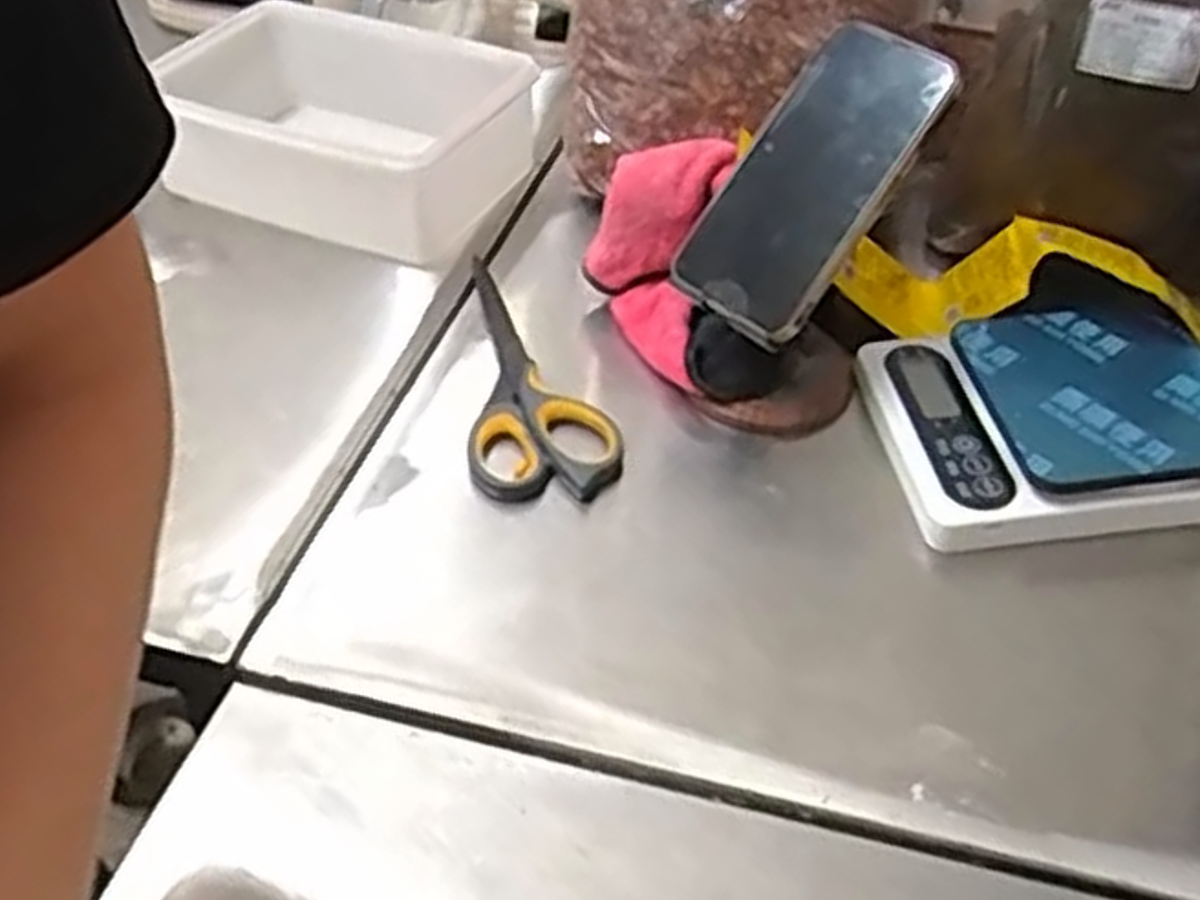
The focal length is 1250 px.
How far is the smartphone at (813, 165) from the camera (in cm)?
61.8
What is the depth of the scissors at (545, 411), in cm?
65.8
